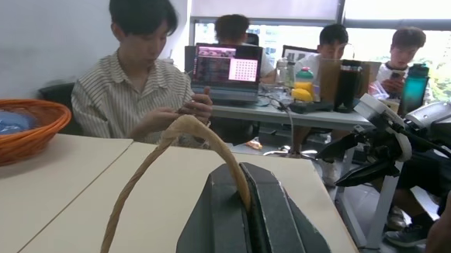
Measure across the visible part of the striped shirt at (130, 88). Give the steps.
Actual span: about 36.4 cm
Edge pixels: (76, 119), (173, 65)
Span in pixels = sqrt((173 - 76)^2 + (119 - 65)^2) = 111 px
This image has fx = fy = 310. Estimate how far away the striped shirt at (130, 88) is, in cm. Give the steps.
Depth = focal length * actual span / span in pixels = 310 * 36.4 / 111 = 101.7 cm
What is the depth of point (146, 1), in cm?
85.1
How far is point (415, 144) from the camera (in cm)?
41.9
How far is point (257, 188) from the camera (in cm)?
7.5
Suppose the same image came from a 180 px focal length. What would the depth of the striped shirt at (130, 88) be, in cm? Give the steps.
Depth = focal length * actual span / span in pixels = 180 * 36.4 / 111 = 59.0 cm
